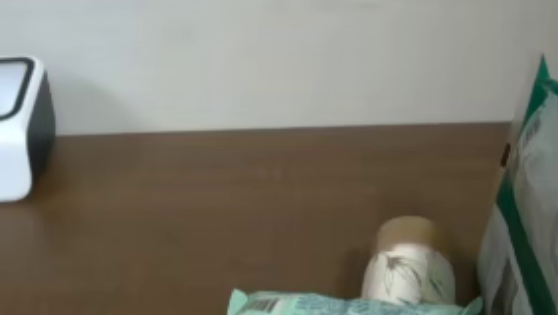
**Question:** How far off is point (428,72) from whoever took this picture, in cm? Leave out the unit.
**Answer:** 61.5

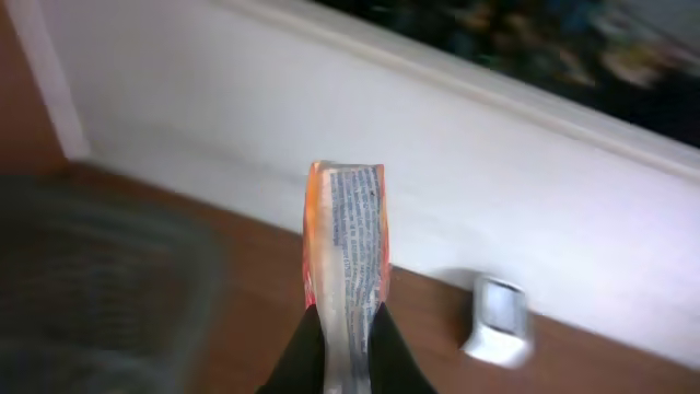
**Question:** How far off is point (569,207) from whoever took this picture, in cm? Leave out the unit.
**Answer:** 53.7

